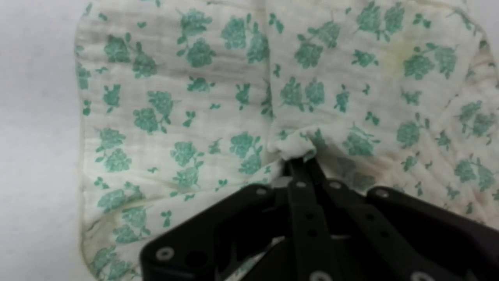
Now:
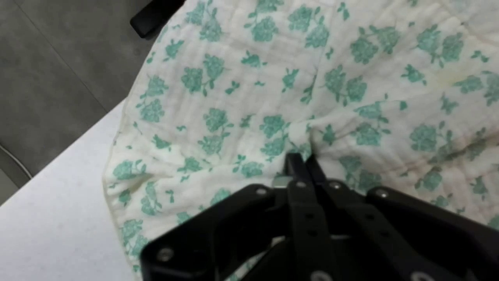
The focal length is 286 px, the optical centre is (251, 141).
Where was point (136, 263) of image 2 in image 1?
on the gripper
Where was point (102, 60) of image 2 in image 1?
out of view
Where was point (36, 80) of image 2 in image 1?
out of view
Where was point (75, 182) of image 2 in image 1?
out of view
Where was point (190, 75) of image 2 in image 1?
moved
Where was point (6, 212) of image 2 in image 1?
out of view
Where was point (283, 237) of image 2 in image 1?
on the gripper
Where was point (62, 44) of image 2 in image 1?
out of view
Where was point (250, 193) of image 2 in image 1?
on the gripper
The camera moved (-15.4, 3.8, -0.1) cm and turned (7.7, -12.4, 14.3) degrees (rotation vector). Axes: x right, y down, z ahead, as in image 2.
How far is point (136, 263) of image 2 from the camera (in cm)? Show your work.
Same point in image 1: it moves with the camera, so can't triangulate
Depth by eye ≈ 7.9 cm
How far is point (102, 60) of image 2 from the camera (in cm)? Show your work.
Same point in image 1: out of view, so can't triangulate
Depth by eye ≈ 106.7 cm
